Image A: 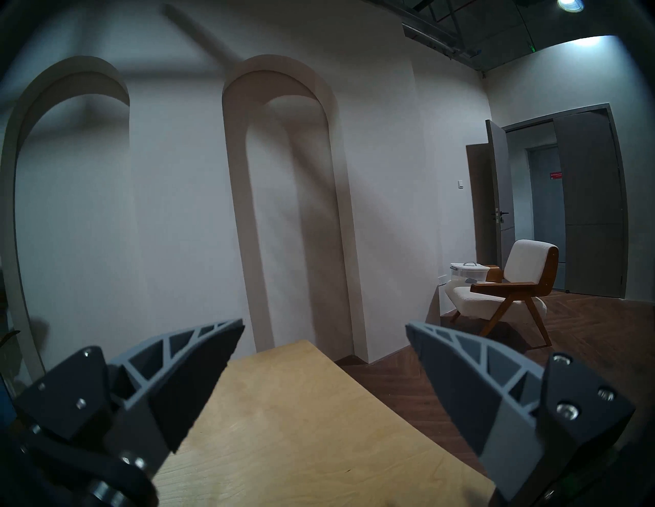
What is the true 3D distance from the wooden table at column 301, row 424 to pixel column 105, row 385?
Approx. 0.397 meters
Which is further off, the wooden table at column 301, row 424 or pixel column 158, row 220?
Pixel column 158, row 220
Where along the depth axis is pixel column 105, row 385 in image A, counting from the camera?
Approx. 0.050 meters
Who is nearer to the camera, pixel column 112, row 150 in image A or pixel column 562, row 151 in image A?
Pixel column 112, row 150 in image A
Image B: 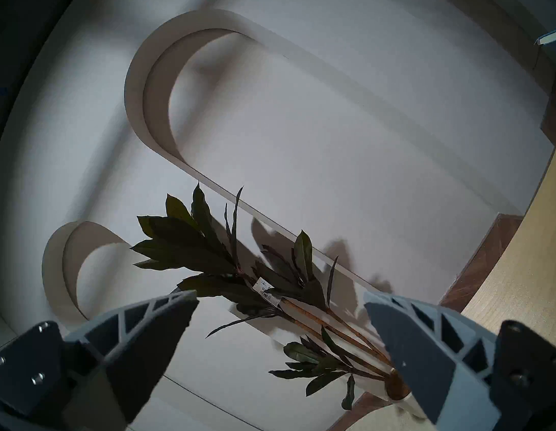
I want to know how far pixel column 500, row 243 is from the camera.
Approx. 1.158 meters
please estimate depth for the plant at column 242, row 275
Approx. 1.018 meters
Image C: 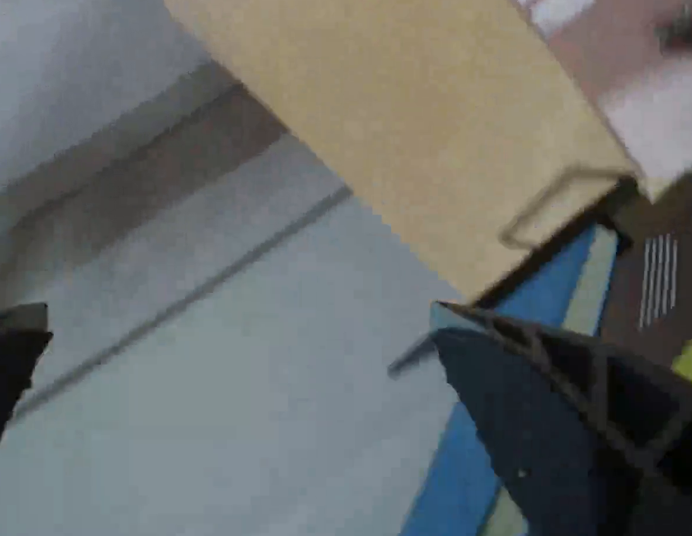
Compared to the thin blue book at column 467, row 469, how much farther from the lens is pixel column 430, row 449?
Approx. 1.170 meters
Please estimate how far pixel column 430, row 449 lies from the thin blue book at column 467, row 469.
Approx. 1.227 meters
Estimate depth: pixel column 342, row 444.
Approx. 1.312 meters
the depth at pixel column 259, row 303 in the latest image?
Approx. 1.472 meters
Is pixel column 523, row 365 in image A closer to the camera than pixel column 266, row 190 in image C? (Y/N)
Y
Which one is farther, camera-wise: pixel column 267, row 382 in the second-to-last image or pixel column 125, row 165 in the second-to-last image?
Pixel column 267, row 382 in the second-to-last image
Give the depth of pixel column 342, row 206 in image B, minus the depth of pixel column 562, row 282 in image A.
-1.360 meters
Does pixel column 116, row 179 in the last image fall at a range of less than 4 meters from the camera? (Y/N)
Y
